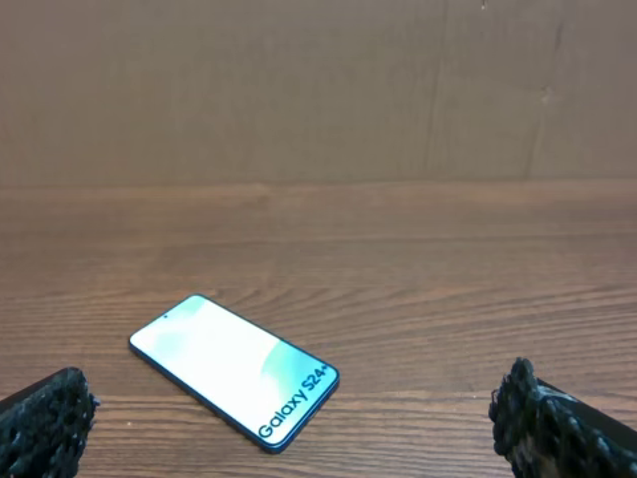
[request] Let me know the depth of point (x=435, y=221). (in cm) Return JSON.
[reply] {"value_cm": 51.4}
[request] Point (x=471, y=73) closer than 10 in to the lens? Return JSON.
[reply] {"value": false}
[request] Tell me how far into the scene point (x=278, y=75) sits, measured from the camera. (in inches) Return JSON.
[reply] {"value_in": 21.6}
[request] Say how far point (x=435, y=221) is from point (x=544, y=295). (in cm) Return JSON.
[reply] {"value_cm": 15.6}
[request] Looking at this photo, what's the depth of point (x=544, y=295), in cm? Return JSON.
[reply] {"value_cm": 39.1}
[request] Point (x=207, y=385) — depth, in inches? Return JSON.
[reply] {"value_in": 11.6}
